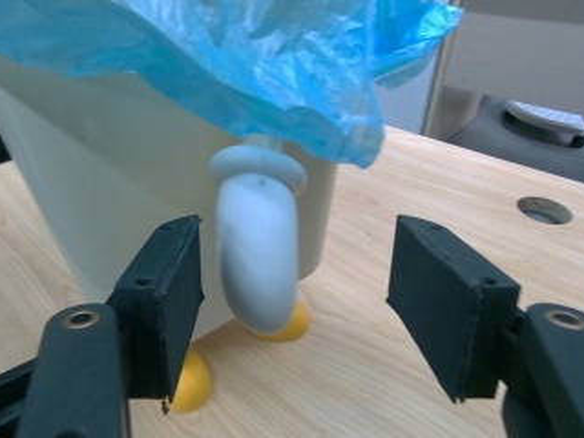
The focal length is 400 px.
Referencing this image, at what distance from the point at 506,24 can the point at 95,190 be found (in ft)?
4.955

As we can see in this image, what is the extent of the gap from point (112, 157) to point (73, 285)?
0.757ft

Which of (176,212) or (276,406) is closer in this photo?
(176,212)

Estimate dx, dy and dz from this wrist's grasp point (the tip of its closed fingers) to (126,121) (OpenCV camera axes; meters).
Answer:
(-0.061, -0.042, 0.027)

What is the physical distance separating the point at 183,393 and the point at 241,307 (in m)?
0.166

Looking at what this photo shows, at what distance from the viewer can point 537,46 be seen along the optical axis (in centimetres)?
128.5

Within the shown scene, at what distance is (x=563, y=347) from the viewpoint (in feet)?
0.208

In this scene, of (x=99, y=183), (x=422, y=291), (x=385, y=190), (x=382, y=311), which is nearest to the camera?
(x=422, y=291)

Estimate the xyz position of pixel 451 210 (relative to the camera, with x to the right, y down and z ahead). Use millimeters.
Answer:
(165, -9, 423)

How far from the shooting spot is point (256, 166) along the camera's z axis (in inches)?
5.05

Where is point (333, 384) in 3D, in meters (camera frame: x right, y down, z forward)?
(0.027, 0.110, 0.265)

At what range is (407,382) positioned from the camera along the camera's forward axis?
0.879ft

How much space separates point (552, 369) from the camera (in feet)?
0.197

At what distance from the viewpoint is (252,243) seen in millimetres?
120

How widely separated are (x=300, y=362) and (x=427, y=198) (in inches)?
9.78

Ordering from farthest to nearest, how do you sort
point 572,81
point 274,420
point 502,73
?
1. point 502,73
2. point 572,81
3. point 274,420

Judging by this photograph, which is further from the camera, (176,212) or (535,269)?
(535,269)

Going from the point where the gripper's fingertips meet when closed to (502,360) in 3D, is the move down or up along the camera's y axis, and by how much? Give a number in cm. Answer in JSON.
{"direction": "down", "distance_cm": 2.0}

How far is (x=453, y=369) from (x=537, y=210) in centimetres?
41.0

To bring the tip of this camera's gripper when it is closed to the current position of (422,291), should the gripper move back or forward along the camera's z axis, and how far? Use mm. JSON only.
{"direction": "back", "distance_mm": 20}

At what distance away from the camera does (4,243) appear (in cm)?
36.8

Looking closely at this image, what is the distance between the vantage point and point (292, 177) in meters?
0.131

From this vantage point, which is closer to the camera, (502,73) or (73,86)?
(73,86)

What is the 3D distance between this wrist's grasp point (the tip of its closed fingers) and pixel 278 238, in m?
0.011

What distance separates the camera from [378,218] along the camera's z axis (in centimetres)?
41.2

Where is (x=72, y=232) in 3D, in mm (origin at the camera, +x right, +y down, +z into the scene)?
(-95, 6, 165)

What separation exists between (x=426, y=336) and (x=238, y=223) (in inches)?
2.31
